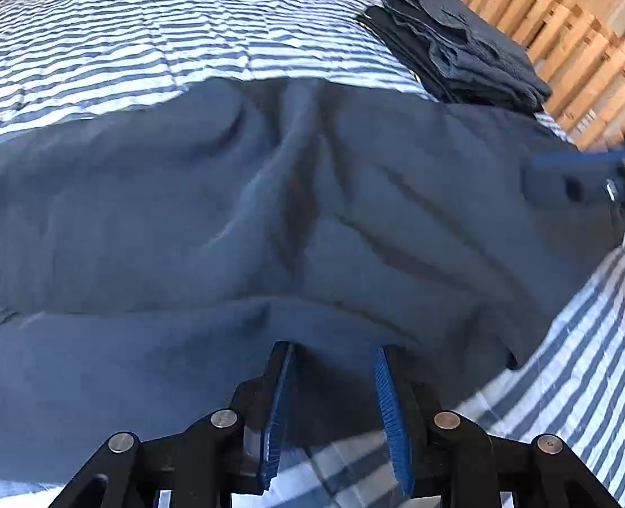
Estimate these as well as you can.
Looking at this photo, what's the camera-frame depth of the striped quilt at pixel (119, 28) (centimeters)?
25.5 cm

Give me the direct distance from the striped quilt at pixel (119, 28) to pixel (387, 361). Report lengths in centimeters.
37.4 cm

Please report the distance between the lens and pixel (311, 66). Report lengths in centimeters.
28.6 cm

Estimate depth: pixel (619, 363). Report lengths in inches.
8.1 in

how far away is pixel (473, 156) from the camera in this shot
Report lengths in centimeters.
22.7 cm

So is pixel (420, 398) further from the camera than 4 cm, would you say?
Yes

